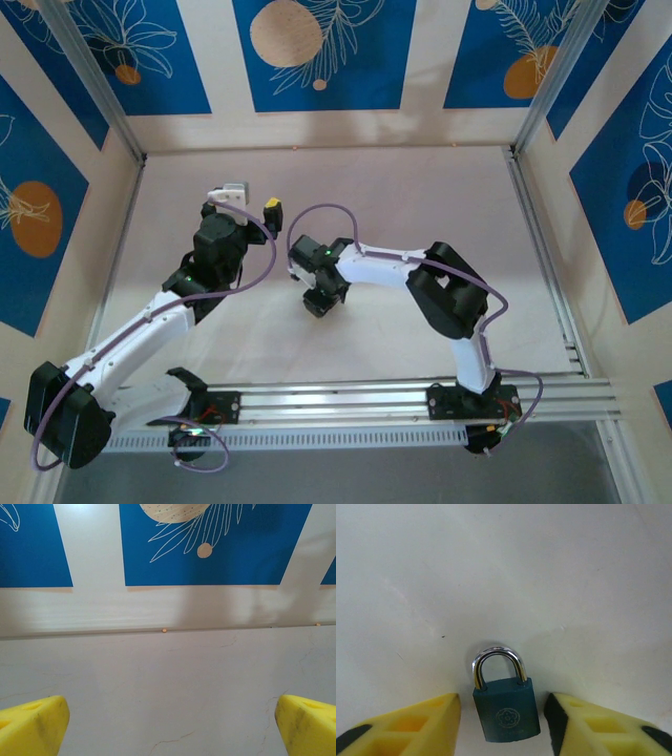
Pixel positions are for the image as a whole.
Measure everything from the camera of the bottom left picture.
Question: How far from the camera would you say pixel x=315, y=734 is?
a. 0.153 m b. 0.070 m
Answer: b

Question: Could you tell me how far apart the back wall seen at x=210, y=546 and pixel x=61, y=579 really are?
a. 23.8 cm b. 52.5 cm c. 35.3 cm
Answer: c

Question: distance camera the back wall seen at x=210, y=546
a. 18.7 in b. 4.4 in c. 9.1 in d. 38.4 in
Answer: a

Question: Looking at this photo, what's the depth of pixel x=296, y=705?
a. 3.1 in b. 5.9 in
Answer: a

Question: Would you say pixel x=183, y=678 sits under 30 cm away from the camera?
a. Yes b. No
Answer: b

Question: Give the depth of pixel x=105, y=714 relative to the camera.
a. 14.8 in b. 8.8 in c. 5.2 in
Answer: a

